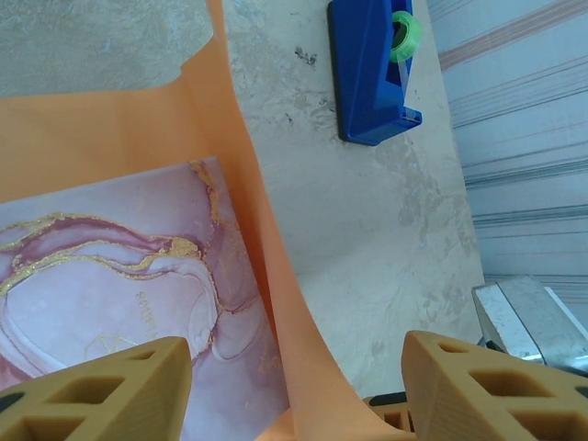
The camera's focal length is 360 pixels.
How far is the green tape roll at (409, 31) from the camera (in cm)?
34.7
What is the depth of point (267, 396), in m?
0.194
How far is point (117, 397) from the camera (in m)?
0.063
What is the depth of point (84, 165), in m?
0.209
